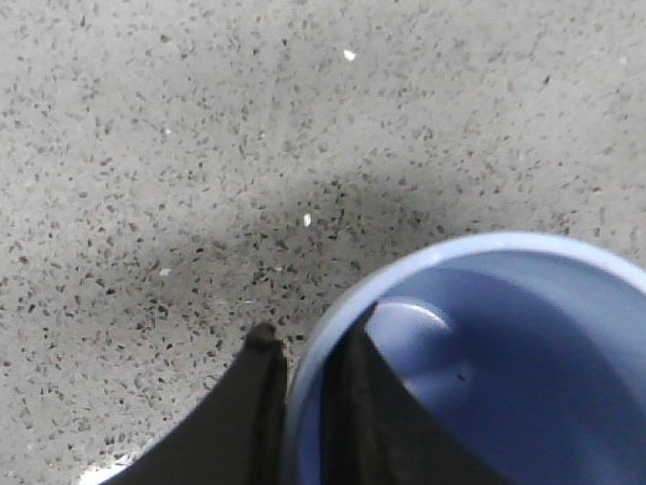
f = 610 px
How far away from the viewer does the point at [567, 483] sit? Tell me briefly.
It's 14.7 centimetres away.
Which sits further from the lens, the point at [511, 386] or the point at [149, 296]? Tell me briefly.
My answer is the point at [149, 296].
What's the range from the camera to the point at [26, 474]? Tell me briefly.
Depth: 19.6 centimetres.
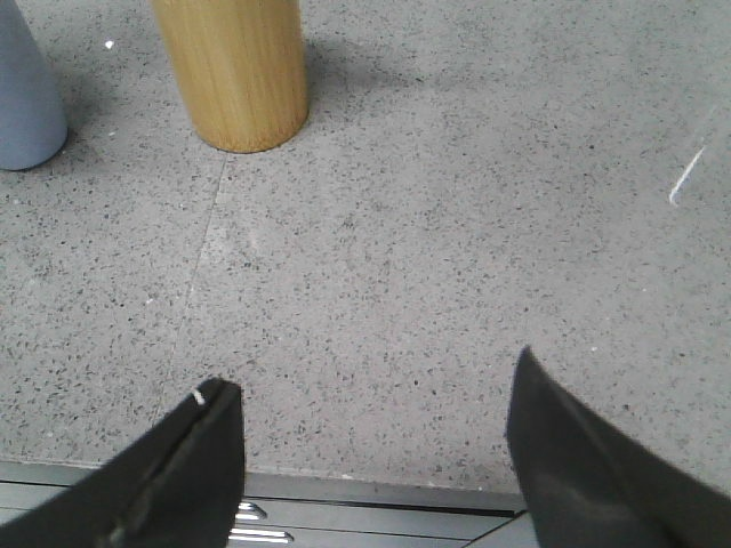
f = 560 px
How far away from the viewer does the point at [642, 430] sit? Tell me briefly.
It's 27.4 centimetres away.
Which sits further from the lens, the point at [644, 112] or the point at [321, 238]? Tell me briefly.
My answer is the point at [644, 112].
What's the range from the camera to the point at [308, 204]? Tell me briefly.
Depth: 34.6 centimetres.
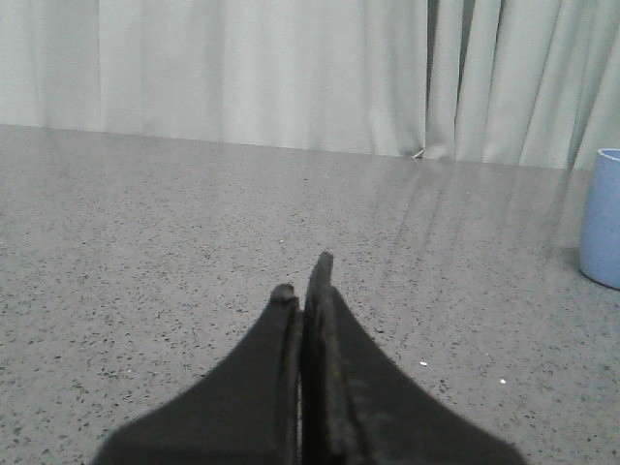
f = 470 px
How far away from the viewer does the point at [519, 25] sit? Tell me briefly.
It's 76.1 centimetres away.
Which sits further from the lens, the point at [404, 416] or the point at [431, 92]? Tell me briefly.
My answer is the point at [431, 92].
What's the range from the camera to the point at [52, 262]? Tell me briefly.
Depth: 34.4 centimetres.
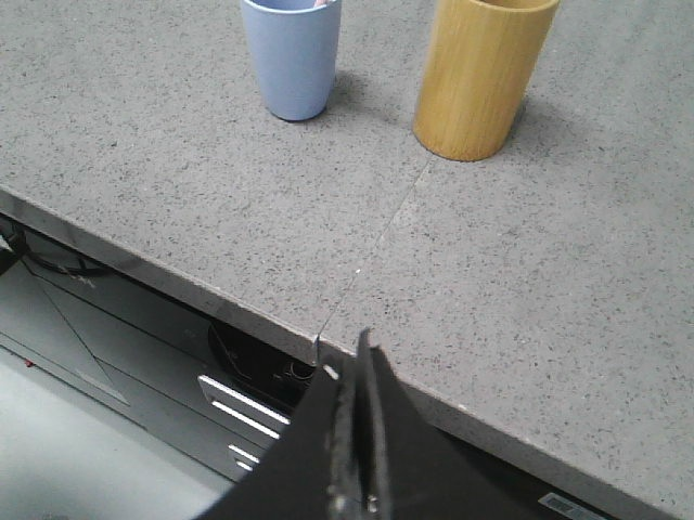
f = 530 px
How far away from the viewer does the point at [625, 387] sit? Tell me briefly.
It's 32.7 centimetres away.
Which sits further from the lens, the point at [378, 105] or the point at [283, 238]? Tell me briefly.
My answer is the point at [378, 105].
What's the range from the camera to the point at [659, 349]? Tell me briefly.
Depth: 34.4 centimetres.
